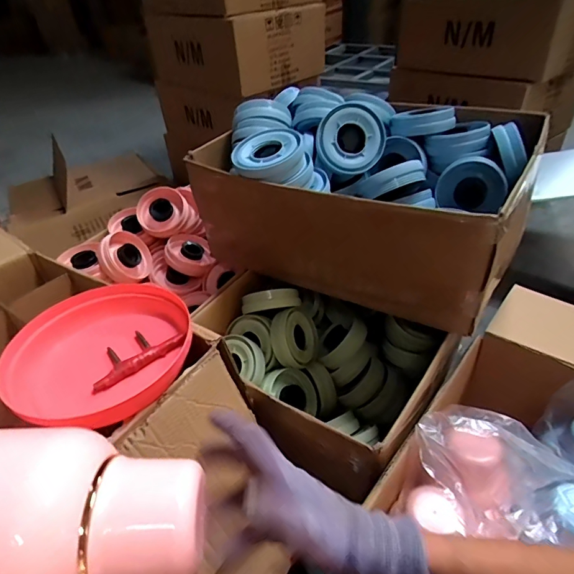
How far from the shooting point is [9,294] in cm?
76.5

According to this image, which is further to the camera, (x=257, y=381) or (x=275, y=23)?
(x=275, y=23)

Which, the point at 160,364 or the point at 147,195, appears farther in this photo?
the point at 147,195

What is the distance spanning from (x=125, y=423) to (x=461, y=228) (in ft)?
1.702

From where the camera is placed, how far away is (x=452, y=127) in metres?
0.919

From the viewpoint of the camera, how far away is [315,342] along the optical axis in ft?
3.037

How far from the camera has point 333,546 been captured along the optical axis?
26.5cm

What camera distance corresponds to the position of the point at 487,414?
0.638 m

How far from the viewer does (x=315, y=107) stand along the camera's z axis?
894 millimetres

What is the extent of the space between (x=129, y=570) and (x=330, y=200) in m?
0.550

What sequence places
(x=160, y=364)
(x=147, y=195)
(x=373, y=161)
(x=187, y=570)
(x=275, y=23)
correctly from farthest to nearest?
(x=275, y=23) → (x=147, y=195) → (x=373, y=161) → (x=160, y=364) → (x=187, y=570)

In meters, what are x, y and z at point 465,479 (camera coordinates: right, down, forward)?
(0.261, 0.282, 0.597)

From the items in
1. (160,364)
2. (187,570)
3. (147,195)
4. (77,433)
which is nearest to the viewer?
(187,570)

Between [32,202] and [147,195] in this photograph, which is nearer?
[147,195]

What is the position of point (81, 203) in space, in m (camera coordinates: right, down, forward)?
(-1.025, -0.417, 2.039)

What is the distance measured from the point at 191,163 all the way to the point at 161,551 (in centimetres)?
73.0

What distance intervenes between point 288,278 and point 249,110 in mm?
371

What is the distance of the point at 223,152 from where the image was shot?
90.9 centimetres

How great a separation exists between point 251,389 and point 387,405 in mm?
350

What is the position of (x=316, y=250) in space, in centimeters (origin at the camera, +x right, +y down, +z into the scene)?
(5.5, -6.8, 76.0)

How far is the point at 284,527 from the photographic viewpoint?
26.2 cm

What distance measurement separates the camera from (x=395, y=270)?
2.372ft

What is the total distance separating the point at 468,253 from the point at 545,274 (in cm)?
96.9
